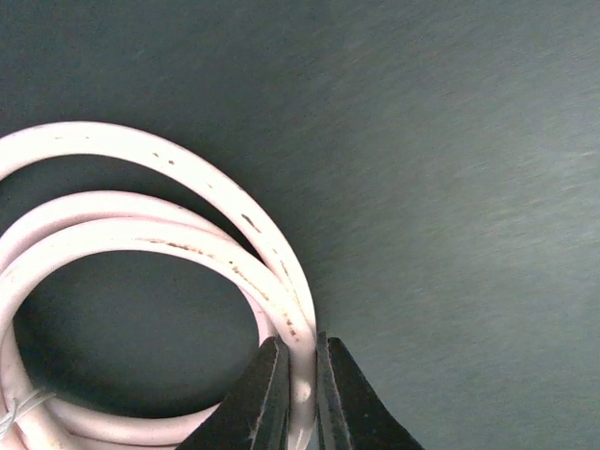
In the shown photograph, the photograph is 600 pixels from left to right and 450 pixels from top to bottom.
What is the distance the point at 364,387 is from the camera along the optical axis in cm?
6.7

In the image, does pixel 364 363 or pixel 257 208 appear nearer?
pixel 257 208

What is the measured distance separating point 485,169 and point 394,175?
2.0 centimetres

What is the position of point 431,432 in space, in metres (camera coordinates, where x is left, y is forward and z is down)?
(-0.040, 0.114, 0.064)

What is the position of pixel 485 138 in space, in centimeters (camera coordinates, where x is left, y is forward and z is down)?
(-4.0, 8.1, -1.9)

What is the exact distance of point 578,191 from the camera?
0.084 metres

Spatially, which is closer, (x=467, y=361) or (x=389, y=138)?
(x=389, y=138)

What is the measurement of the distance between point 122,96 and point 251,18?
3.3 cm

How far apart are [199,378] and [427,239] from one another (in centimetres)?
7.6

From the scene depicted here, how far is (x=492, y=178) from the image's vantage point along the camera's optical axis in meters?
0.084

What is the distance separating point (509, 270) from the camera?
9.3cm

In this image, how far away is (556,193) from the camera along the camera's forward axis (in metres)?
0.085

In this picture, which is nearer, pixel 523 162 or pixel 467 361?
pixel 523 162

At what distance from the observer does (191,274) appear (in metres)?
0.097

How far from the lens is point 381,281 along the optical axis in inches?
3.77

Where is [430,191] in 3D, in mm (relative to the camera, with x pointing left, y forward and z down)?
(-30, 86, -8)

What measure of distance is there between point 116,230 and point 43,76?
37 mm

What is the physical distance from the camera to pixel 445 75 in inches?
3.04

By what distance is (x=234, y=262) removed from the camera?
0.084 metres

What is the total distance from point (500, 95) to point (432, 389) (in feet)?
0.265
